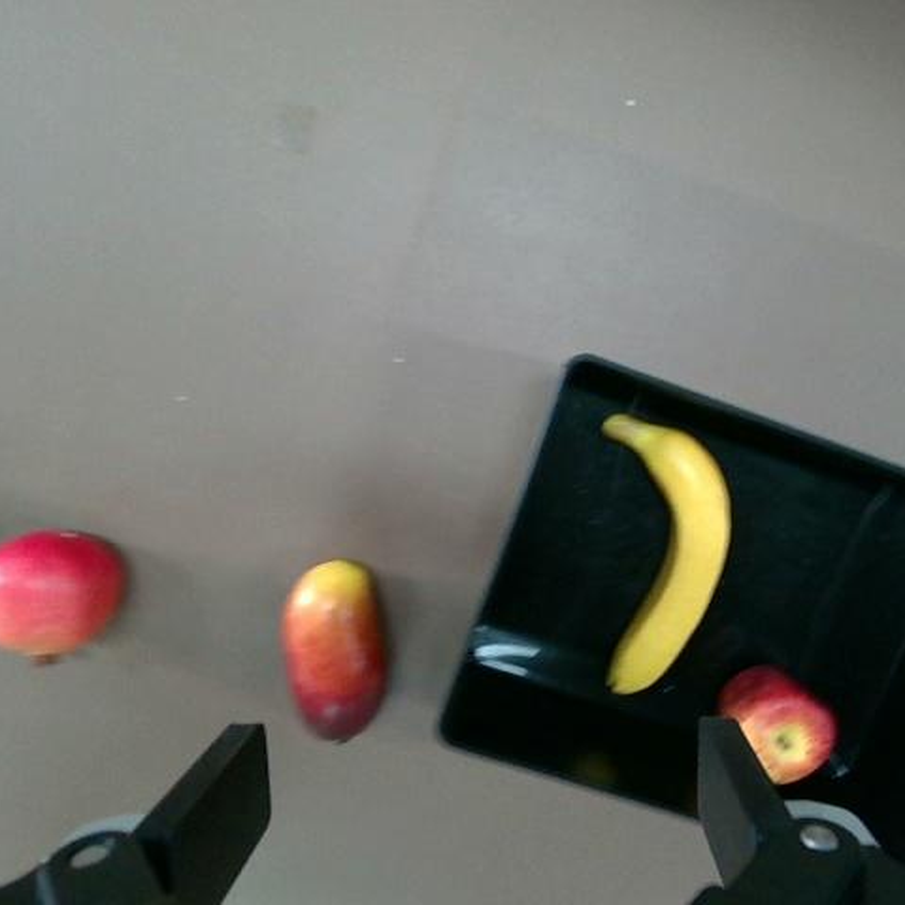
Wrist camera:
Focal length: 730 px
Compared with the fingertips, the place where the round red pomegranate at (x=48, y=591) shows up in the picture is higher.
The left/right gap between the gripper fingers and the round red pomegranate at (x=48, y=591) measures 0.283 m to the left.
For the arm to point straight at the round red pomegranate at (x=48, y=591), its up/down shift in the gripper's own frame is 0.040 m down.
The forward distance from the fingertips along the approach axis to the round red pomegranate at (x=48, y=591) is 0.270 m.
